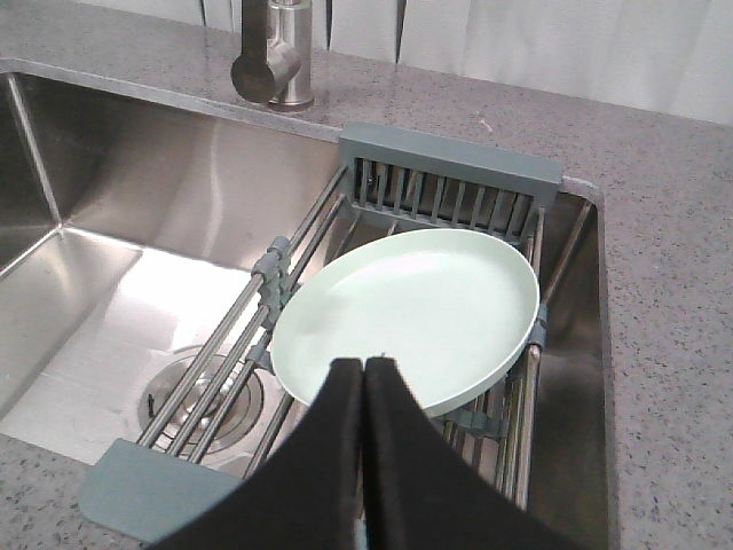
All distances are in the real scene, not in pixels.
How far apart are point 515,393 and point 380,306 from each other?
0.128 m

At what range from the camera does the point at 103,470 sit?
244mm

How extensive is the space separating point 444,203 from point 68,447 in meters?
0.385

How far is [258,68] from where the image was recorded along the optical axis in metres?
0.470

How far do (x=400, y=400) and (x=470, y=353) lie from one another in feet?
0.870

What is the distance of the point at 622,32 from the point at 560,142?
0.140 meters

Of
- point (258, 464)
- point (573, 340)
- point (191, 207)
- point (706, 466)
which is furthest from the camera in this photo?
point (191, 207)

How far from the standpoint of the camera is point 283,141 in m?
0.538

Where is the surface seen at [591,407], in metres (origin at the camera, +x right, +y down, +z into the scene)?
(0.122, 0.082, 0.317)

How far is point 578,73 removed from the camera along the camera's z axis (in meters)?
0.597

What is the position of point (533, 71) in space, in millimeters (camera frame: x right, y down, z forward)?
(173, -197, 610)

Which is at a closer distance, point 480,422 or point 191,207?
point 480,422

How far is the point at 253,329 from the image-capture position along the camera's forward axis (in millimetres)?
375

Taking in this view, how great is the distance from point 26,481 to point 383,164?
14.03 inches

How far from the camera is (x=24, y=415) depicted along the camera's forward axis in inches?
19.83

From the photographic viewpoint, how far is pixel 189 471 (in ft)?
0.805

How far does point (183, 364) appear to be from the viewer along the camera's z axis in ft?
1.832

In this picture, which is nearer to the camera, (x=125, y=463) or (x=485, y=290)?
(x=125, y=463)

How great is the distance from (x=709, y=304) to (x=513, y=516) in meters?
0.363

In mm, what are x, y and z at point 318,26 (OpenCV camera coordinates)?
(-57, -262, 653)

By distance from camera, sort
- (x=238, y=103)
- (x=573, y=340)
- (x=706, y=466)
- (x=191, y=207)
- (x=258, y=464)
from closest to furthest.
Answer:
(x=706, y=466)
(x=258, y=464)
(x=573, y=340)
(x=238, y=103)
(x=191, y=207)

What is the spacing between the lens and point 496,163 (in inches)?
19.14
